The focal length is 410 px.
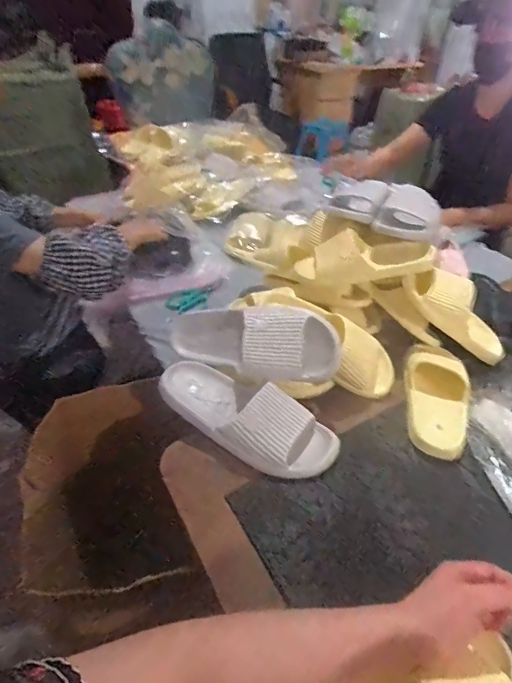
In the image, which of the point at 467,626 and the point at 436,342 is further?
the point at 436,342

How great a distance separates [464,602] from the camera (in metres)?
0.40

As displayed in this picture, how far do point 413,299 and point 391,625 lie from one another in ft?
1.68

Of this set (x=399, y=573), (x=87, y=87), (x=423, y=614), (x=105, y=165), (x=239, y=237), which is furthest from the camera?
(x=105, y=165)

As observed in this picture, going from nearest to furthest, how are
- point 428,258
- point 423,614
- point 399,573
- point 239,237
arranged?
point 423,614
point 399,573
point 428,258
point 239,237

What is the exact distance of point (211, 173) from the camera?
4.161ft

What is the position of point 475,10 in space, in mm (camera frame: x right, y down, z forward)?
(618, -933, 1169)

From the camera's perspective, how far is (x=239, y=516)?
21.72 inches

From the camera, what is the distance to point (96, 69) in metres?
1.64

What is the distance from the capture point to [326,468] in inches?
23.27

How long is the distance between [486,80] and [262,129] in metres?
0.69

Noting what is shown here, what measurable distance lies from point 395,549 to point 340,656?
0.611 ft

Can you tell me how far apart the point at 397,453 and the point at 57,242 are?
626 millimetres

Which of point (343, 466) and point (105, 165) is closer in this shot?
point (343, 466)

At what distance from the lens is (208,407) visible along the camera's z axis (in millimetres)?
635

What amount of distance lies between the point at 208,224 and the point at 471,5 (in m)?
0.98

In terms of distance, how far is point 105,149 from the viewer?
4.734 feet

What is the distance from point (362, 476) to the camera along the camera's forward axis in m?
0.59

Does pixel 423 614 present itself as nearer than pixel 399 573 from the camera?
Yes

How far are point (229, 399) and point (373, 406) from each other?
9.83 inches

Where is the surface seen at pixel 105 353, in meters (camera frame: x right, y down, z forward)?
(-0.379, 0.029, 1.042)

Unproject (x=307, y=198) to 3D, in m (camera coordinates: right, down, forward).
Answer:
(0.154, -0.427, 1.236)

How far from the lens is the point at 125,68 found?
154.2 cm
